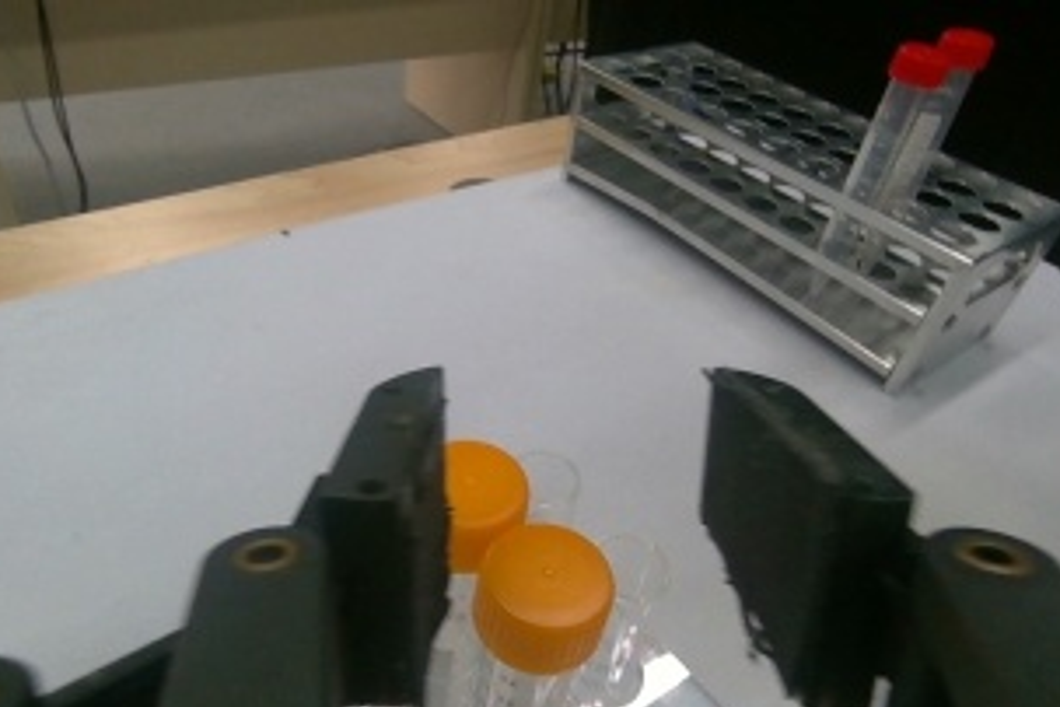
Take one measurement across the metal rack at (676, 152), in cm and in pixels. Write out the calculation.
True size ≈ 25.4 cm
Edges: (574, 119), (1006, 311)
Apparent size = √((1006 - 574)² + (311 - 119)²) = 473 px
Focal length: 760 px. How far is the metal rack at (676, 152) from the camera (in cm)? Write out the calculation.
Distance = focal length · true size / apparent size = 760 · 25.4 / 473 = 40.8 cm
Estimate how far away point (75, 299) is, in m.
0.344
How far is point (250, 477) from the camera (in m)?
0.279
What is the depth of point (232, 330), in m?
0.339
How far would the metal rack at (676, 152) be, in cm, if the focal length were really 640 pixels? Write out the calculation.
Distance = focal length · true size / apparent size = 640 · 25.4 / 473 = 34.4 cm
